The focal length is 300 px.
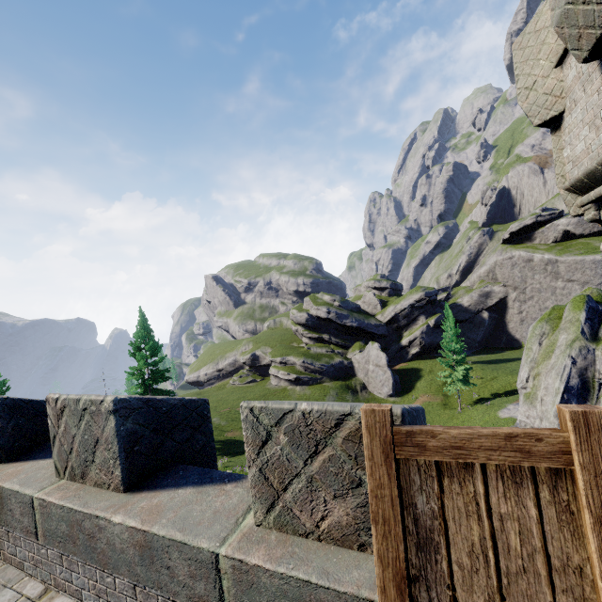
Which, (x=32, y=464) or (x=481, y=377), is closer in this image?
(x=32, y=464)

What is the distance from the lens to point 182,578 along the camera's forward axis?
8.19ft

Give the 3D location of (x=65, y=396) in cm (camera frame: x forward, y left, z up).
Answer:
(364, 285, -115)

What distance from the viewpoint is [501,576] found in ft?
4.69

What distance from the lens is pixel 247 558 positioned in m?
2.23

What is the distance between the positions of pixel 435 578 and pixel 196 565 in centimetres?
191

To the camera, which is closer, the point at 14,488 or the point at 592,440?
the point at 592,440

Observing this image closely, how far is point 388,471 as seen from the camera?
1.61 metres

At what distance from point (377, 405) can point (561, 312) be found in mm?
25295

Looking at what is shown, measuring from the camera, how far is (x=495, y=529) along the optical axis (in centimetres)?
146

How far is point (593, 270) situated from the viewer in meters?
43.2

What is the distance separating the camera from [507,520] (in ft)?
4.75

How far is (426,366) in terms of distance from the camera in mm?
51875

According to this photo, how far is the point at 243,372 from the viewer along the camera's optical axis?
59875mm

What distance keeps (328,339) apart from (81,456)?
180 ft

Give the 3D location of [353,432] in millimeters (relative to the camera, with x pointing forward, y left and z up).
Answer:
(2131, -370, -929)

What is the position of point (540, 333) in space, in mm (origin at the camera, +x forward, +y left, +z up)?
(19688, -15658, -2123)

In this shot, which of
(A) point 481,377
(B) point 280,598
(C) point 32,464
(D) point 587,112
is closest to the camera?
(B) point 280,598

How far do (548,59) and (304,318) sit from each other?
5341cm

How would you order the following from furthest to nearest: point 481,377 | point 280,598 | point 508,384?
point 481,377, point 508,384, point 280,598

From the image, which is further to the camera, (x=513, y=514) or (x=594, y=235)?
(x=594, y=235)

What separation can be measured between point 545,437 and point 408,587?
3.31ft

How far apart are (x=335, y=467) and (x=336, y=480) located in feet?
0.33
